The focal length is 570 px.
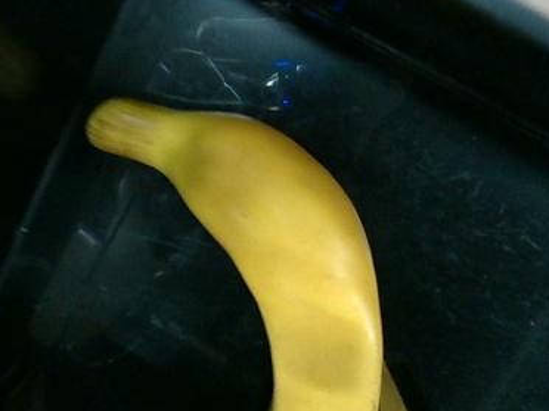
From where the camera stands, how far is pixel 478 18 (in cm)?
9.1

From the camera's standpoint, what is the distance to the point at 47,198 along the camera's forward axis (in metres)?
0.194

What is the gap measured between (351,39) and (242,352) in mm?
114

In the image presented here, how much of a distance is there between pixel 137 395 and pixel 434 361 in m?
0.107

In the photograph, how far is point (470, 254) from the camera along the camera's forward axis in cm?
19.3

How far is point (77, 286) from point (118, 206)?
0.034 meters

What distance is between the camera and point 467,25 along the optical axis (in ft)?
0.325

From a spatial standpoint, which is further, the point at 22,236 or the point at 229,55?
the point at 22,236

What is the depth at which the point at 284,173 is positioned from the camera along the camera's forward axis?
0.506 feet

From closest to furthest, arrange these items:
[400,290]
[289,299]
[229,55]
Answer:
1. [289,299]
2. [229,55]
3. [400,290]

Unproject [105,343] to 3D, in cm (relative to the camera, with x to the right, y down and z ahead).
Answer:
(-6.1, 5.0, 20.9)

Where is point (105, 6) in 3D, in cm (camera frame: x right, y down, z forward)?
(-5.1, -6.0, 16.7)

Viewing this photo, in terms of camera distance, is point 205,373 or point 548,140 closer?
point 548,140

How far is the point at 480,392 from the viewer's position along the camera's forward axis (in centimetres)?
20.7

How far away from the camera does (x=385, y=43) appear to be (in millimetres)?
171

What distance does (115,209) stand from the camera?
7.62 inches

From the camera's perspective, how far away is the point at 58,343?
0.209 meters

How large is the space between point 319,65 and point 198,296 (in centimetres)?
8.9

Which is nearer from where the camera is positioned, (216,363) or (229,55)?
(229,55)

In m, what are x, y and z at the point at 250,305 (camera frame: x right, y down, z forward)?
(-0.009, 0.034, 0.202)

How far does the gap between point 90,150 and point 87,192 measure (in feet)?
0.048

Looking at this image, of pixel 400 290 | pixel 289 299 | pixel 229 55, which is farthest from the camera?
pixel 400 290
